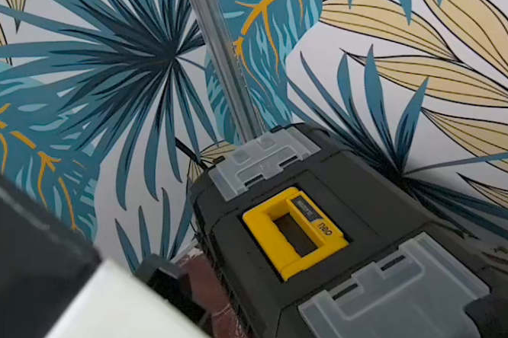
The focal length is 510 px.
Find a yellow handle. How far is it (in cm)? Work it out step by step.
Pixel: (290, 205)
Edges: (262, 250), (322, 213)
Size in pixels = sqrt((322 - 262)**2 + (250 - 213)**2) = 70 px
Physical size ~ 7.1 cm
Distance = focal length * physical size / size in pixels = 510 * 7.1 / 70 = 51.7 cm
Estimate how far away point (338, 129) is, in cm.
79.6
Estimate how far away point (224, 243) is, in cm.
56.1
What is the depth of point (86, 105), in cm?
77.3
